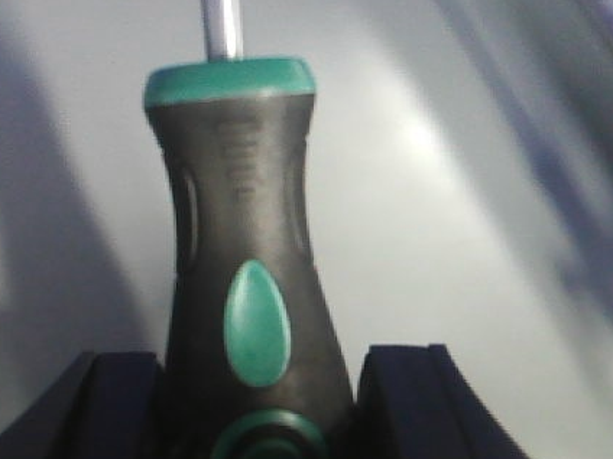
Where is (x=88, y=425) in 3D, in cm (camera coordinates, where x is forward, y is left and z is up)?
(9.2, 2.8, -2.6)

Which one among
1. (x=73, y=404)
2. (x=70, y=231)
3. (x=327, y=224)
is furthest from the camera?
(x=327, y=224)

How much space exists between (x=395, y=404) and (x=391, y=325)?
0.350 ft

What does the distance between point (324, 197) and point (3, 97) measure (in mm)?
92

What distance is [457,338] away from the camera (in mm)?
215

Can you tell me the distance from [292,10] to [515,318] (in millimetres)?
124

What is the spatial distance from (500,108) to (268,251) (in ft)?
0.644

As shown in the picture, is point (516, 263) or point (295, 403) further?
point (516, 263)

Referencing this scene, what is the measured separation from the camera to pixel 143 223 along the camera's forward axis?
0.178 m

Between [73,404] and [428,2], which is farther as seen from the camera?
[428,2]

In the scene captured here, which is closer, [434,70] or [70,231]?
[70,231]

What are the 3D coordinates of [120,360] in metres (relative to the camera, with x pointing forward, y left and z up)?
(0.108, 0.028, -0.020)

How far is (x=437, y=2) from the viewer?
0.281 m

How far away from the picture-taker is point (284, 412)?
0.314 ft

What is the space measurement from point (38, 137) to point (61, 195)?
0.016 meters

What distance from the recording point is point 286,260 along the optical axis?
101 mm

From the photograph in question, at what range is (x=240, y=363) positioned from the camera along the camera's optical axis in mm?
96

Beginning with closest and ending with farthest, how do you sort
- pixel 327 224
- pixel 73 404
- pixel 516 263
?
pixel 73 404
pixel 327 224
pixel 516 263

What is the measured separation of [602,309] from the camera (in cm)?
25.5

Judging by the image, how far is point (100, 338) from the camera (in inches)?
6.32

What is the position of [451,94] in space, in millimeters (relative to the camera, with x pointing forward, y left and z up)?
(262, -53, 49)

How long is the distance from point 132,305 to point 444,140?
131 mm

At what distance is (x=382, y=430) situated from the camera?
3.84 inches
